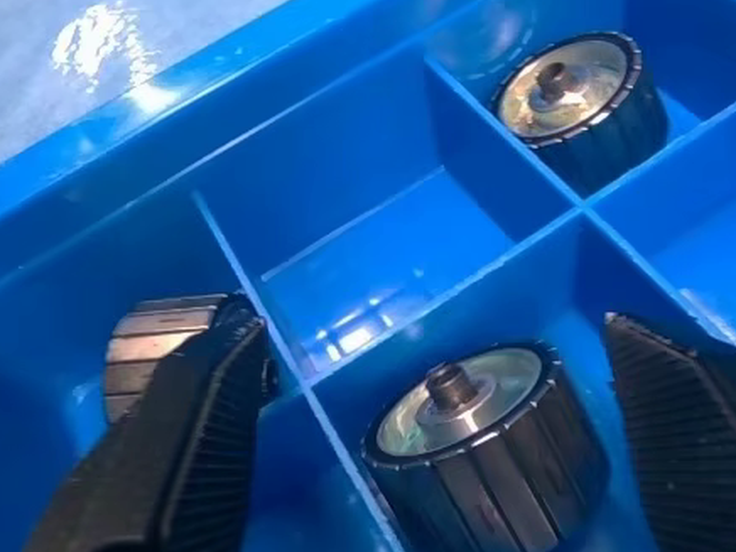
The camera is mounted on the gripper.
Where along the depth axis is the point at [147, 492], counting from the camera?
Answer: 6.4 centimeters.
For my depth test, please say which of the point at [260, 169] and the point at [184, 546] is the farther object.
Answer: The point at [260, 169].
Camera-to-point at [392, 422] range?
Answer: 12.0 centimeters.
